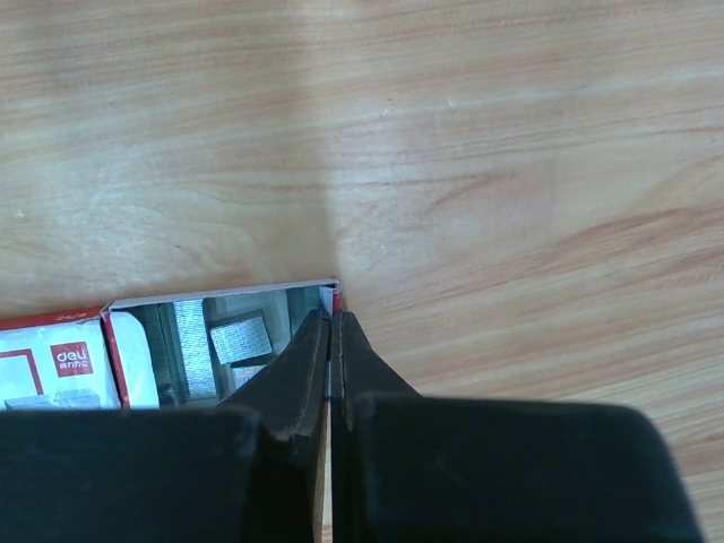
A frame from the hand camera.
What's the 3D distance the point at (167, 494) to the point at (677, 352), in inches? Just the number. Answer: 7.7
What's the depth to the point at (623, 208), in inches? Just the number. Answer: 6.3
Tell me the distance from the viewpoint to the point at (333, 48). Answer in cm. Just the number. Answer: 13.0
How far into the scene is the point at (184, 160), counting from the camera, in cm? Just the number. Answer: 13.1
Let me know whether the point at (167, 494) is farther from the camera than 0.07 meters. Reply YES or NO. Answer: NO
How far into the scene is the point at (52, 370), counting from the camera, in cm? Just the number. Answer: 13.1
